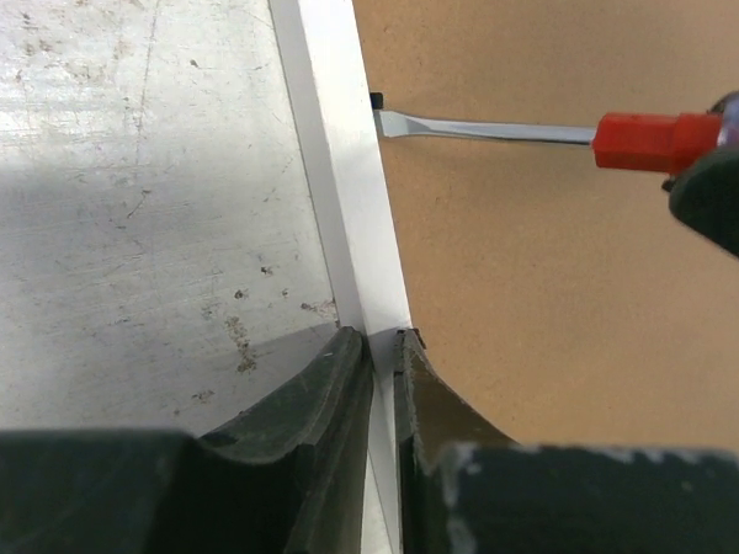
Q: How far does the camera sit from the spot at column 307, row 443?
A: 2.8 inches
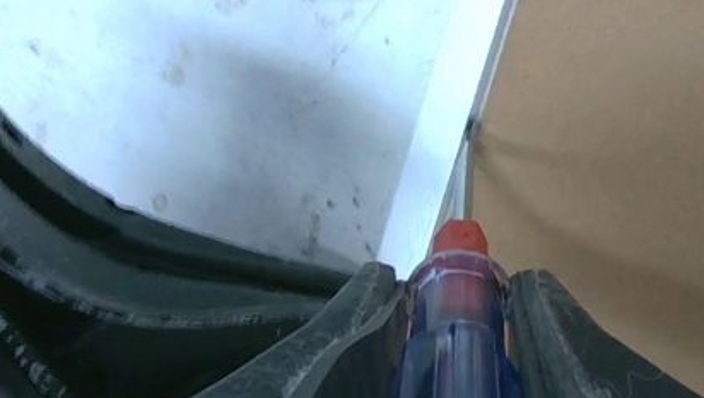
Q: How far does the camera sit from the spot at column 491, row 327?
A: 4.8 inches
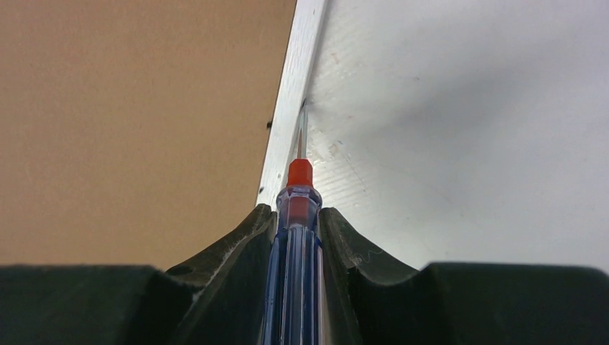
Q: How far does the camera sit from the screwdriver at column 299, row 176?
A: 5.7 inches
